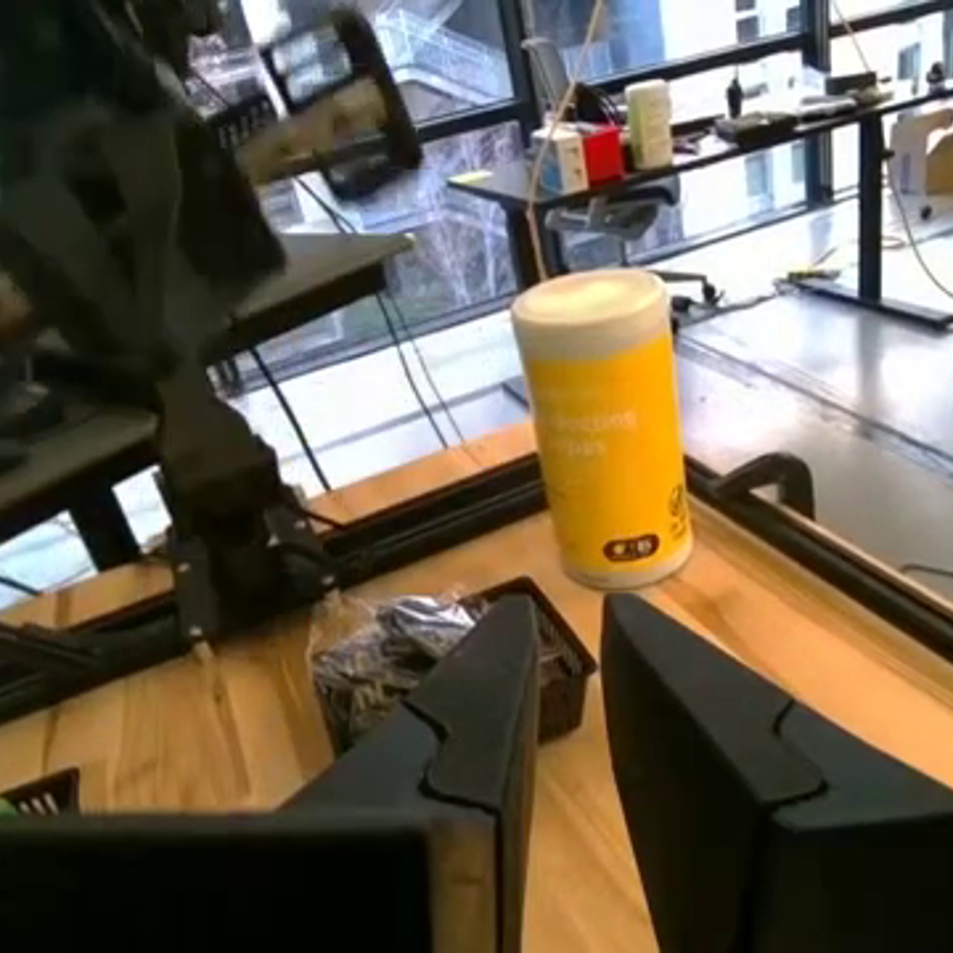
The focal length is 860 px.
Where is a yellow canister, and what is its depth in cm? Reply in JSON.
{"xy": [591, 318], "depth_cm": 54.6}
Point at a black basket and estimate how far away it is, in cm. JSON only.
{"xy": [567, 660], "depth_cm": 51.0}
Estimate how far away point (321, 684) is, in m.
0.52
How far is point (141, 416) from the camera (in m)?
0.98
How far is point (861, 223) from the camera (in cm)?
313.2
